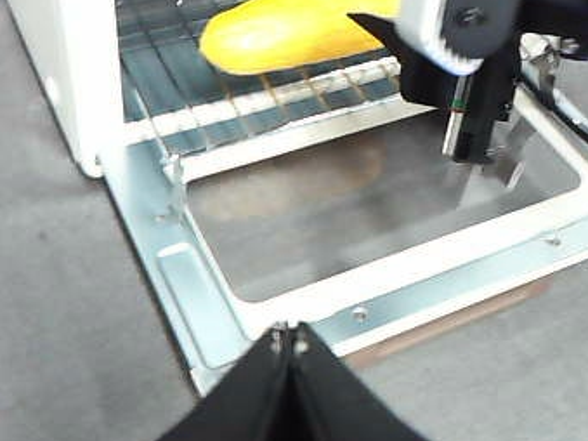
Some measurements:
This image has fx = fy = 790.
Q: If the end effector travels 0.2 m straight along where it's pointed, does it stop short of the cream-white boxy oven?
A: yes
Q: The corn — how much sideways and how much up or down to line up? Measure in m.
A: 0.003 right, 0.005 up
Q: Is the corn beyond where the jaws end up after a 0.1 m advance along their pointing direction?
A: yes
